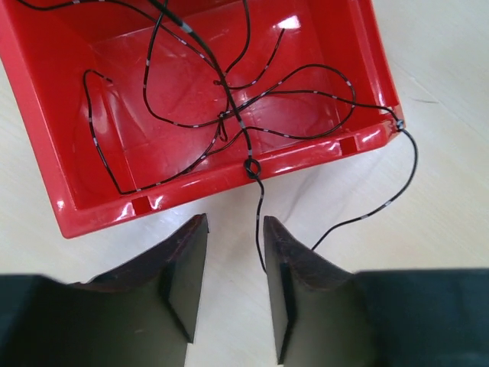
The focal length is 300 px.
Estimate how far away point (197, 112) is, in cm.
19.2
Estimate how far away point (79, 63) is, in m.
0.160
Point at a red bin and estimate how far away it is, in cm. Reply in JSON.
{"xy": [30, 115], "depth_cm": 11.7}
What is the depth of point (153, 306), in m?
0.066
